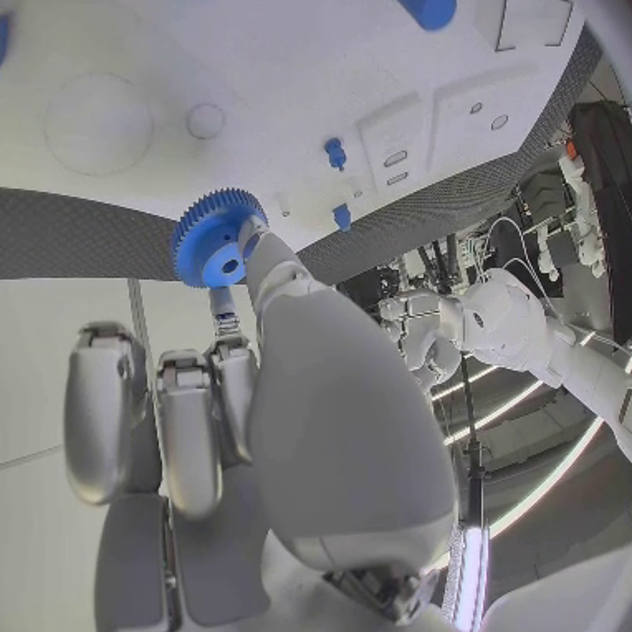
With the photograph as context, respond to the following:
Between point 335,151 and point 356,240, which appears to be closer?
point 335,151

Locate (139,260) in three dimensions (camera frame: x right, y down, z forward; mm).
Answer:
(-197, -53, 200)

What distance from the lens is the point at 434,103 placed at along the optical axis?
13.8 cm

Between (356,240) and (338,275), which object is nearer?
(356,240)

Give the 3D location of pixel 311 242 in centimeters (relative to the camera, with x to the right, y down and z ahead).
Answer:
(-0.5, -9.2, 34.4)

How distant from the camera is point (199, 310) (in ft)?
3.365

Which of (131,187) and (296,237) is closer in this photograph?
(131,187)

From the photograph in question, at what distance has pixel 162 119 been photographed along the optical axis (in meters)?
0.087

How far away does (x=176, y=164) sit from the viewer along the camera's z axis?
0.394 ft

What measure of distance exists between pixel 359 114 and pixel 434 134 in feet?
0.287

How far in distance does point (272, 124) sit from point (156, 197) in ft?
0.326

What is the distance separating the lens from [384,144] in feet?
0.569

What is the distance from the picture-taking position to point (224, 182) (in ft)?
0.523

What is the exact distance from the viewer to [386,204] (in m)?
0.296

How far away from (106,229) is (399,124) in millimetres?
257

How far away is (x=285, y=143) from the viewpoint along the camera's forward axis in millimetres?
146

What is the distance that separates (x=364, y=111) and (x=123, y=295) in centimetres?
104.8
